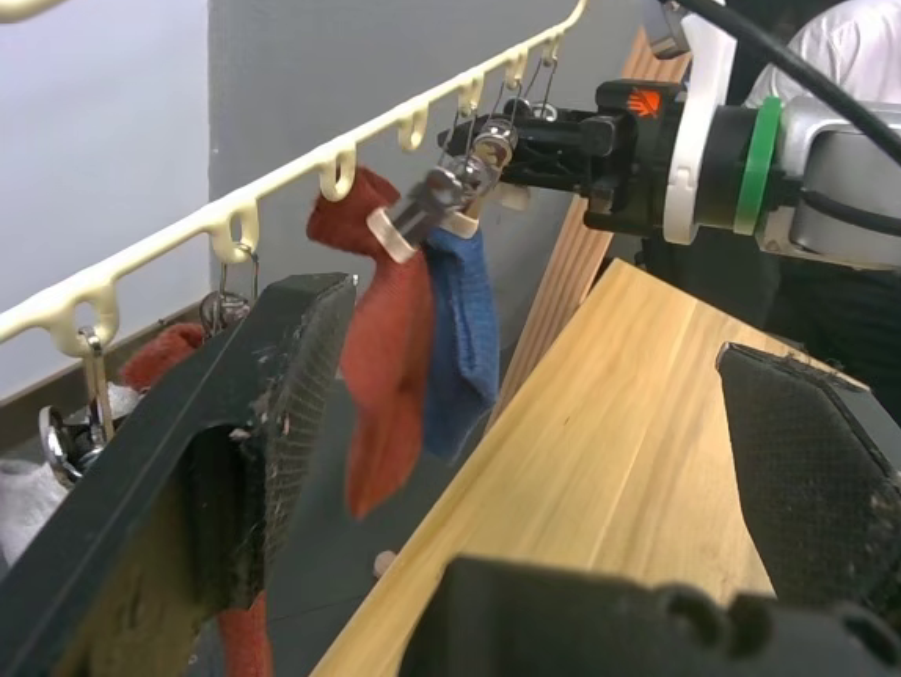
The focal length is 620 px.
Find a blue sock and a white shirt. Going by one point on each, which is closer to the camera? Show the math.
Blue sock: at (465, 343), depth ≈ 25.6 cm
White shirt: at (867, 41), depth ≈ 91.4 cm
Compare the depths: 25.6 < 91.4
Closer to the camera: blue sock
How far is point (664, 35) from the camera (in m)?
0.231
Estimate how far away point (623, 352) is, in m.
0.502
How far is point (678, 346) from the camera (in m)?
0.513
